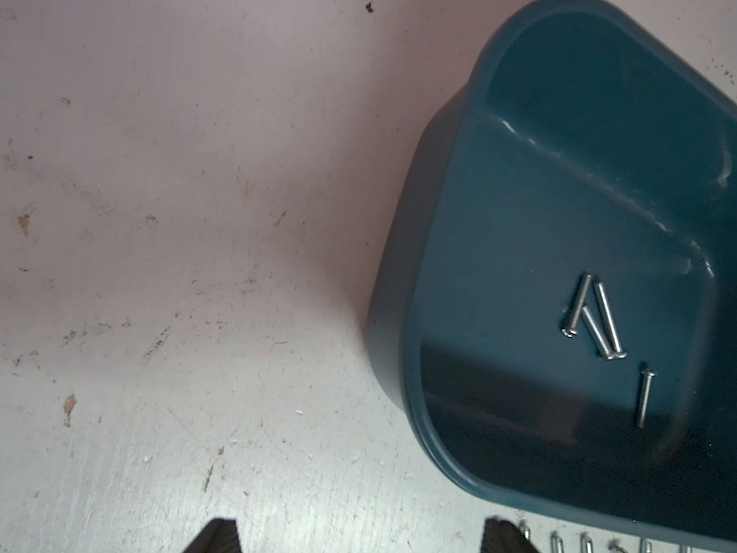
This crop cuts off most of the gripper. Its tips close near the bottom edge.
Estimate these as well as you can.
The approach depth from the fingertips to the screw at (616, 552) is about 0.098 m.
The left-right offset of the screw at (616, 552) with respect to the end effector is 0.154 m right.
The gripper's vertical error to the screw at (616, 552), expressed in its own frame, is 0.145 m down.
